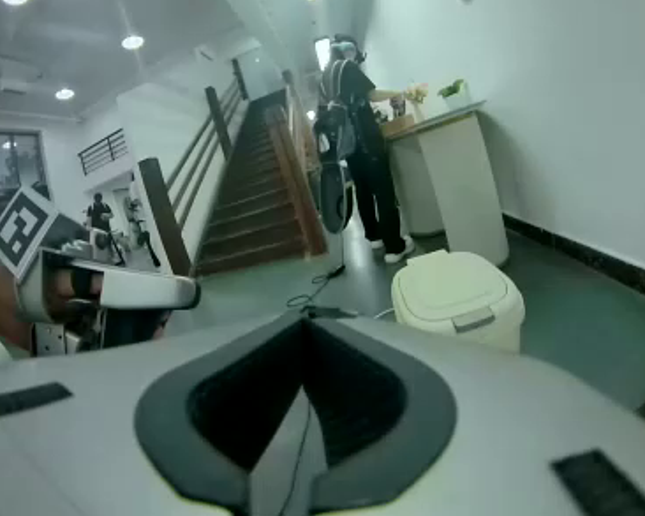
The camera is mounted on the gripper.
**Question:** Point x=330, y=275 vs the trash bin at x=457, y=296: how much deeper into the scene is the first?
**Answer:** Approx. 1.38 m.

**Question:** does point x=208, y=273 sit further than 6 m away from the lens
Answer yes or no.
**Answer:** No.

**Question:** Which is further into the scene, point x=503, y=312 or point x=346, y=138?
**Answer:** Point x=346, y=138.

**Question:** Tell me the distance from the viewpoint to point x=295, y=228.
**Answer:** Approx. 2.59 m.

**Question:** Compute the depth difference, point x=370, y=173 minus point x=501, y=9.
**Answer:** Approx. 0.89 m.

